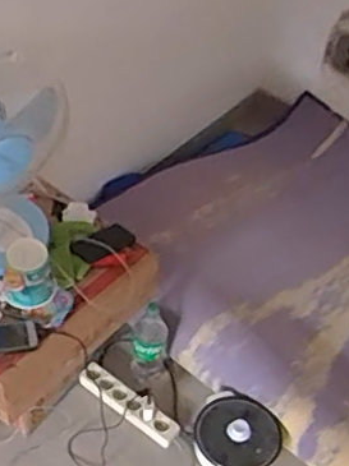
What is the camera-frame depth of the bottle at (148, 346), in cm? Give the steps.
Opposite edges: (148, 303), (151, 379)
Physical size across the view: about 19.3 cm
Size in pixels = sqrt((151 - 148)^2 + (379 - 303)^2) = 76 px
Focal length: about 740 px
Distance = focal length * physical size / size in pixels = 740 * 19.3 / 76 = 187.9 cm
